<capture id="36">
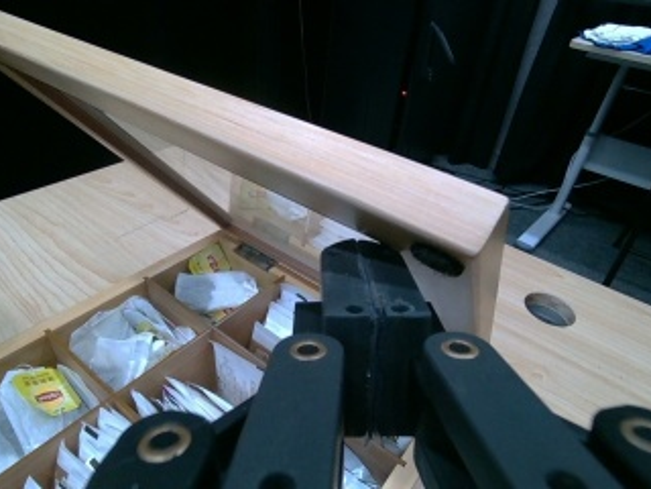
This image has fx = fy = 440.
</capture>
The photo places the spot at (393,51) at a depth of 1.80 meters.
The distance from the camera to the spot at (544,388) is 0.36 meters.
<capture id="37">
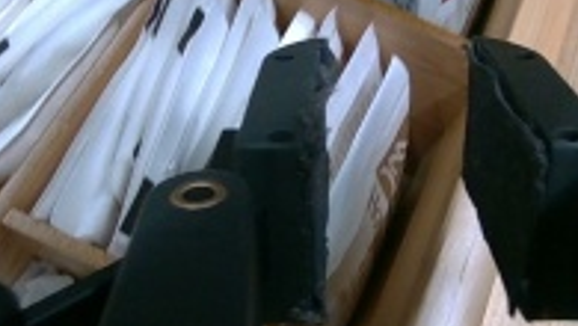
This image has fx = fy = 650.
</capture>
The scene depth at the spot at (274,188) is 0.08 meters.
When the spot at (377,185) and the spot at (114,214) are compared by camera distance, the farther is the spot at (377,185).
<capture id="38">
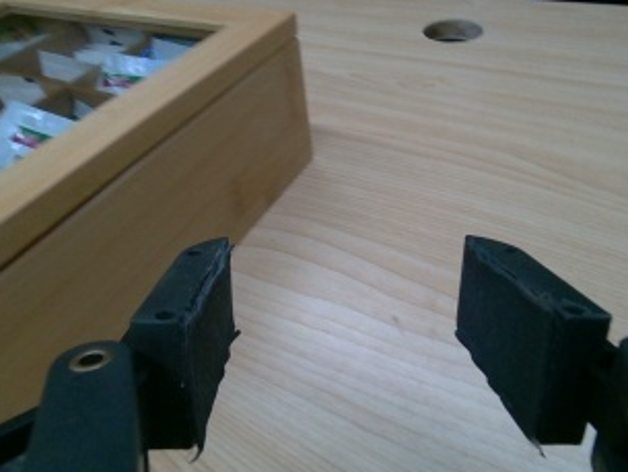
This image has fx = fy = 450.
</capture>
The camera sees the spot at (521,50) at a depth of 0.35 meters.
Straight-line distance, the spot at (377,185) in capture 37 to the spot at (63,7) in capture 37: 0.07 meters.
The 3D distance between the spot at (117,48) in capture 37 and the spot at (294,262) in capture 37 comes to 0.06 meters.
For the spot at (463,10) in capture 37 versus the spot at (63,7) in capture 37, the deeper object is the spot at (463,10) in capture 37.
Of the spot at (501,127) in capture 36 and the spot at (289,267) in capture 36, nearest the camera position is the spot at (289,267) in capture 36.
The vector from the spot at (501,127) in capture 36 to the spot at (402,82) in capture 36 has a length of 0.64 meters.
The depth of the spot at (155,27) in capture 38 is 0.24 meters.
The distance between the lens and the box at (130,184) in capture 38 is 0.16 meters.
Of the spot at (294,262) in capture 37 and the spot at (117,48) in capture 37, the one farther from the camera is the spot at (117,48) in capture 37.
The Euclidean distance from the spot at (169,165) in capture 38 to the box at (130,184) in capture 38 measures 0.02 meters.
